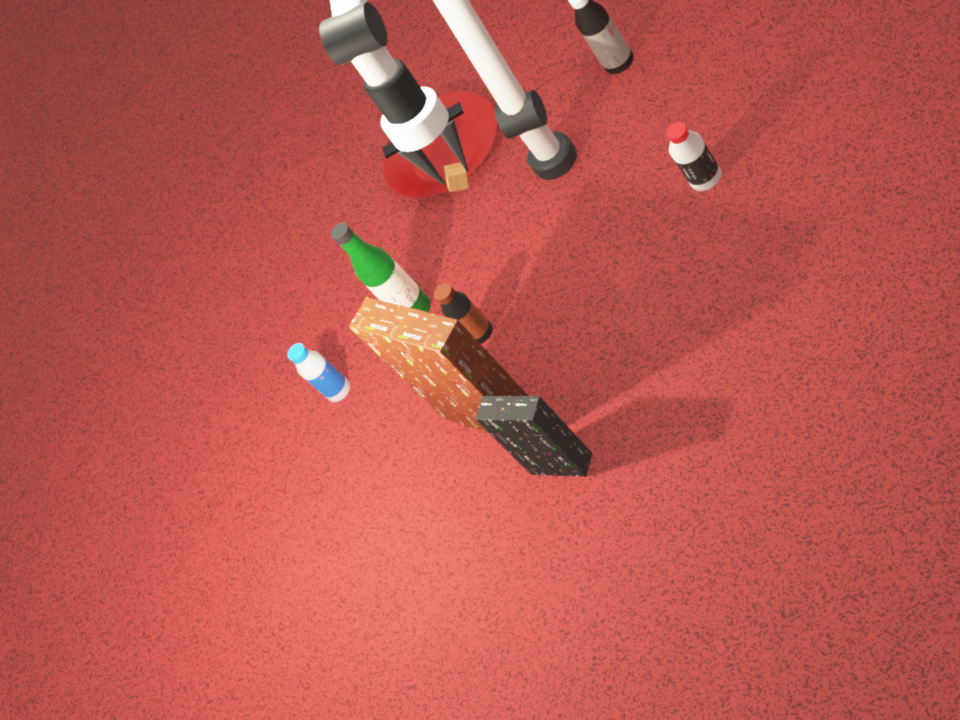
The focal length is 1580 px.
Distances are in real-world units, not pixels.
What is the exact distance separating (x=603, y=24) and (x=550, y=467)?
763 millimetres

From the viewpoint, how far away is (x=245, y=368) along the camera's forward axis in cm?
271.0

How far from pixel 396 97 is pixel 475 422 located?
55.6cm

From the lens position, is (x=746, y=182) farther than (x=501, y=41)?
No

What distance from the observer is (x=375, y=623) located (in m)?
2.298

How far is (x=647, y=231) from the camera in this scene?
2.429 meters

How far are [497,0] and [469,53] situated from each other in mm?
515

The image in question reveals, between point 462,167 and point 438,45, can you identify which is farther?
point 438,45

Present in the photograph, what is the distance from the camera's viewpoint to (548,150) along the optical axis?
2.547m

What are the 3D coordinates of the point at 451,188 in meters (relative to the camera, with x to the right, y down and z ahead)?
(-0.039, -0.233, 2.149)

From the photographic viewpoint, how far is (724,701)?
197.4 centimetres

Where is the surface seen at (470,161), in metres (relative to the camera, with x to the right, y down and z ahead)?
(-0.016, -0.337, 2.693)

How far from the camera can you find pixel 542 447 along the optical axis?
7.209ft

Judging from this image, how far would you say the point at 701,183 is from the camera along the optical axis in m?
2.402

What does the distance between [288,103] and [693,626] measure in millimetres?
1441

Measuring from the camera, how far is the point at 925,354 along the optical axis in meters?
2.087

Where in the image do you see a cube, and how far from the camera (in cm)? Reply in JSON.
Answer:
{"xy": [456, 177], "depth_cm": 213.9}

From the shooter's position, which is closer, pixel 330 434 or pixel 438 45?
pixel 330 434
